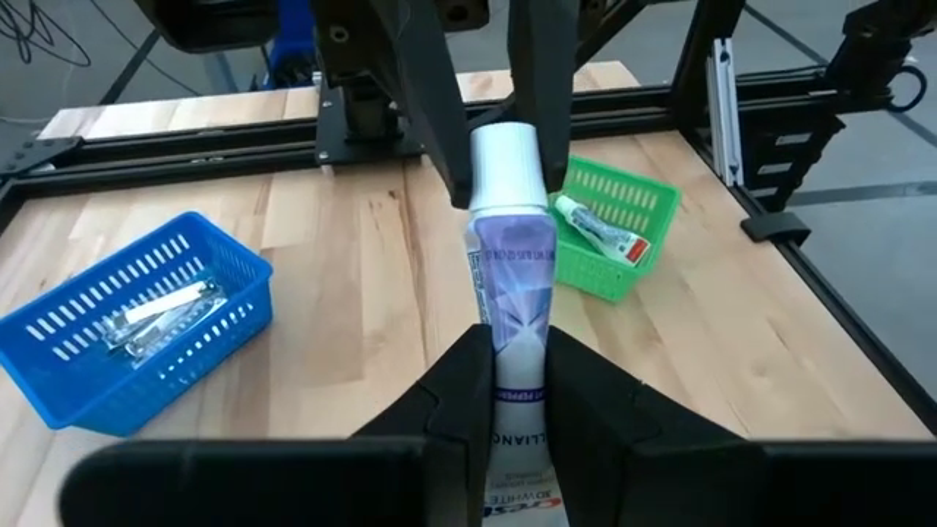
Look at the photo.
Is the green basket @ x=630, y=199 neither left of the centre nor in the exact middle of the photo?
yes
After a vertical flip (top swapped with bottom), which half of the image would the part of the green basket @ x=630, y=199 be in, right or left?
right
